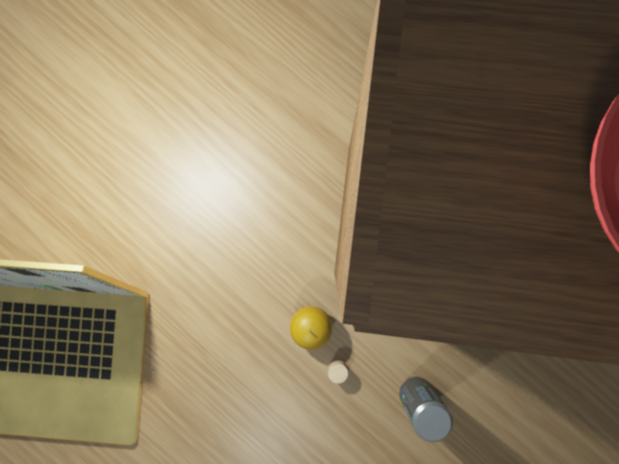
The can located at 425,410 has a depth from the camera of 0.646 m.
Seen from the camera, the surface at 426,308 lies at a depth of 0.272 m.
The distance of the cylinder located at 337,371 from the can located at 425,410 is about 0.157 m.
